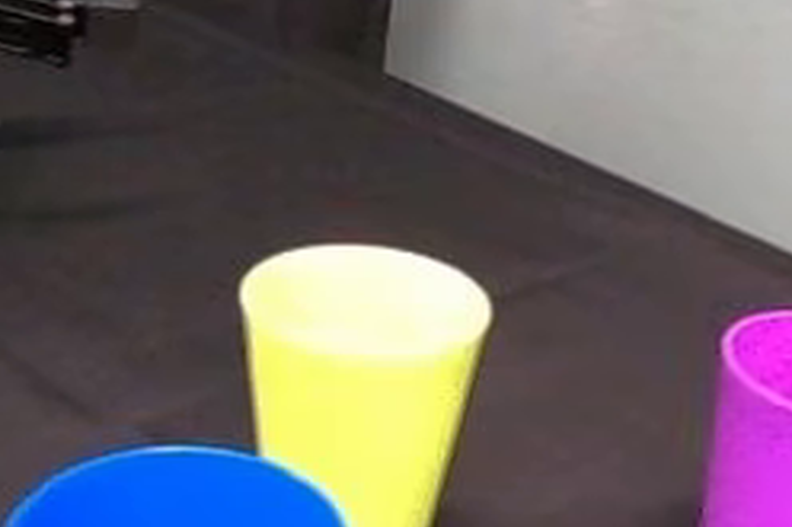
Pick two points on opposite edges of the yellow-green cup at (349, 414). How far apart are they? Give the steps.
True span ≈ 5.2 cm
Edge pixels: (255, 387), (451, 443)
Apparent span = √((451 − 255)² + (443 − 387)²) = 204 px
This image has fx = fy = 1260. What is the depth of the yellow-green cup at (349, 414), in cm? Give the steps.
Depth = focal length × true span / apparent span = 1260 × 5.2 / 204 = 32.1 cm
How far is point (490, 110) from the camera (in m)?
1.09
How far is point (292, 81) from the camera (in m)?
0.73
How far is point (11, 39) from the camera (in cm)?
44.8
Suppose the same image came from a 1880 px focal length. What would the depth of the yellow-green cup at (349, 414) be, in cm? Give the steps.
Depth = focal length × true span / apparent span = 1880 × 5.2 / 204 = 47.9 cm
